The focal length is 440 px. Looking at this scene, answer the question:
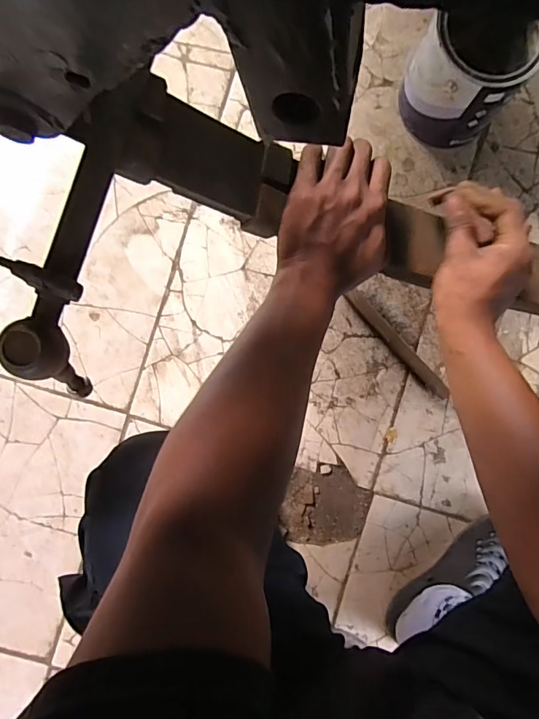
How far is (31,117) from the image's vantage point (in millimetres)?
284

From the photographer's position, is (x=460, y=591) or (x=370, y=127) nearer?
(x=460, y=591)

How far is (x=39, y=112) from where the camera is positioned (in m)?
0.277

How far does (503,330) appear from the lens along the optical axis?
2.313ft

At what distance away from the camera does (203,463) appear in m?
0.223

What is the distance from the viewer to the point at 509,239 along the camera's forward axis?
391 mm

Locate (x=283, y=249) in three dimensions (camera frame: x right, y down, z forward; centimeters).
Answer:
(1.3, -9.6, 40.0)

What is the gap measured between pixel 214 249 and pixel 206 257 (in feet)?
0.061

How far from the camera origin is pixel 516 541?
311 millimetres

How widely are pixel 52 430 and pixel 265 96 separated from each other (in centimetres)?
61.1

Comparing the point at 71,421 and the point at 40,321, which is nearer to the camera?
the point at 40,321

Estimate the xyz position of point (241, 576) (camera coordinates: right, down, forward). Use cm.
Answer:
(-1.3, 10.3, 20.4)

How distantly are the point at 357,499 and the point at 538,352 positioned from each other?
37.5cm

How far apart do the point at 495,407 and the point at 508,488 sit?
6.8 cm

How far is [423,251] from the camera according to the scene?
44.7cm

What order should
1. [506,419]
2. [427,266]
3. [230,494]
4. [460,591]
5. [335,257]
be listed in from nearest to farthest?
[230,494] < [506,419] < [335,257] < [427,266] < [460,591]

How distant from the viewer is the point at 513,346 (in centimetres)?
69.8

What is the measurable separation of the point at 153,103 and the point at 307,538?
1.964 feet

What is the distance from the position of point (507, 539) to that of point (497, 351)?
0.153 m

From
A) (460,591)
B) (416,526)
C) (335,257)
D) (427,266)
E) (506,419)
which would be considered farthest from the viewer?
(416,526)

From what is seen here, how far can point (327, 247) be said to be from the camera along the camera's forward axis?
1.280 feet

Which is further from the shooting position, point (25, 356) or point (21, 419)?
point (21, 419)

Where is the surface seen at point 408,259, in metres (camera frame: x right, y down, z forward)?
(0.137, -0.097, 0.443)
